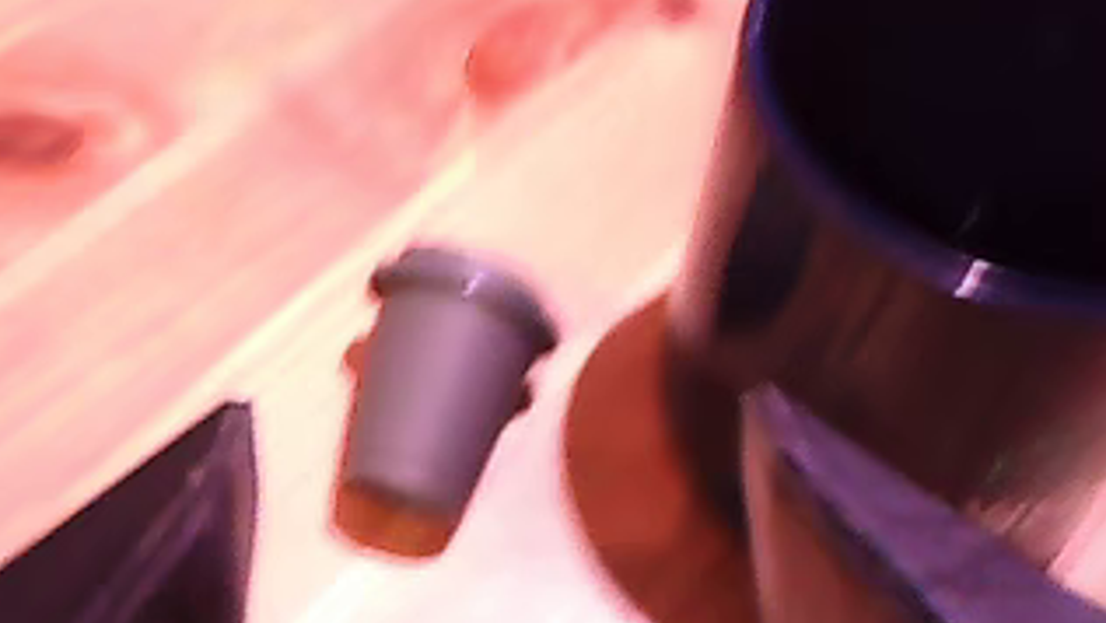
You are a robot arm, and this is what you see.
### Is the capsule less than 1.4 cm wide from edge to edge? Reply YES or NO.
NO

### Which side of the image would the capsule move toward on its way to the empty cup, the left or the right?
right

### Tell me whether the capsule needs to go down or up in the image to reach the empty cup.
up

